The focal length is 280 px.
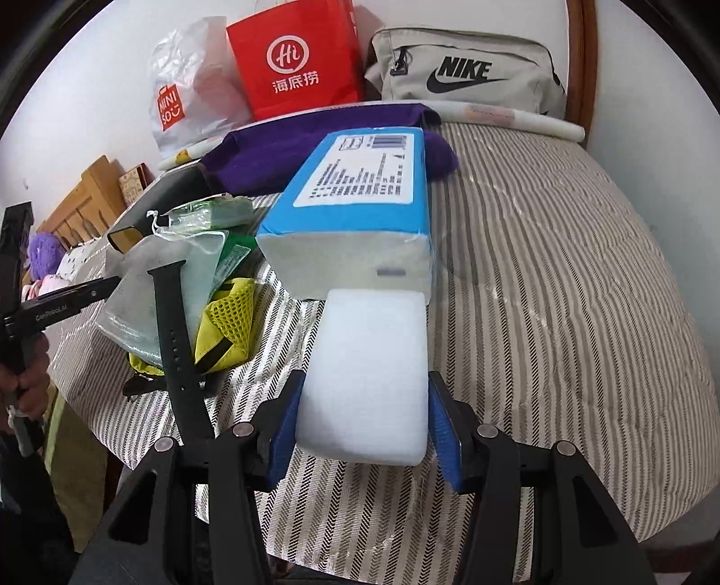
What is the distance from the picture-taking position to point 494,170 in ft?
0.852

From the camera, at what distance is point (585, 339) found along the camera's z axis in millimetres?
132

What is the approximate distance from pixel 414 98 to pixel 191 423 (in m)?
0.515

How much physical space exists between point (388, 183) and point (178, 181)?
0.783ft

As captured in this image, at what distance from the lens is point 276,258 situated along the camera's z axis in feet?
0.473

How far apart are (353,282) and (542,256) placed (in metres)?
0.144

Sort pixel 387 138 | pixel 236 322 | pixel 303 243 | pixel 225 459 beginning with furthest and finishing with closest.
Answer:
pixel 387 138 > pixel 236 322 > pixel 303 243 > pixel 225 459

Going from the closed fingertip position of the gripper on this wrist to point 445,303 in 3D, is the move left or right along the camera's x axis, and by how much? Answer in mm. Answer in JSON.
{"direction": "right", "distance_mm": 47}

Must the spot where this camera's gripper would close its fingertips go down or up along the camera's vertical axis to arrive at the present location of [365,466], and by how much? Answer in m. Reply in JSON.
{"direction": "down", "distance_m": 0.039}

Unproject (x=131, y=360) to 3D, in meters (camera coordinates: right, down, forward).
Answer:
(-0.165, 0.038, 0.141)

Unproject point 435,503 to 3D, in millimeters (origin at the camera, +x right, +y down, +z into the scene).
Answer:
(32, 90, 100)

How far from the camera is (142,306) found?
5.80 inches

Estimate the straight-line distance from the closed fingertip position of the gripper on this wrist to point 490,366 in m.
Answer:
0.066

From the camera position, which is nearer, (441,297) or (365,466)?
(365,466)

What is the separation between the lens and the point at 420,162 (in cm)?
15.8

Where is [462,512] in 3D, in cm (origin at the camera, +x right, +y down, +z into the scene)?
(4.4, 9.5, 9.6)

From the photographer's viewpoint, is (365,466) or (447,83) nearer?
(365,466)

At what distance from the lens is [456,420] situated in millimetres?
80

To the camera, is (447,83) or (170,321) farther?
(447,83)

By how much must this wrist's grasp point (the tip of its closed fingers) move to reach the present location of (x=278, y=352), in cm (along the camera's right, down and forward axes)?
(-5.3, -0.9, 2.9)

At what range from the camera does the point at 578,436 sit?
102mm

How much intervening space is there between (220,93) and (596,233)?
66.8cm

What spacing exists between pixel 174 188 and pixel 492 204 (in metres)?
0.314

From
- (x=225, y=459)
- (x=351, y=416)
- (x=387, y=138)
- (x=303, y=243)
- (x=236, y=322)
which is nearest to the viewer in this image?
(x=225, y=459)

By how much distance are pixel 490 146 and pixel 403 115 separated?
138 millimetres

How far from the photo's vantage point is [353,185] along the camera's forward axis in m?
0.144

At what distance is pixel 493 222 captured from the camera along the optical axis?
0.668 ft
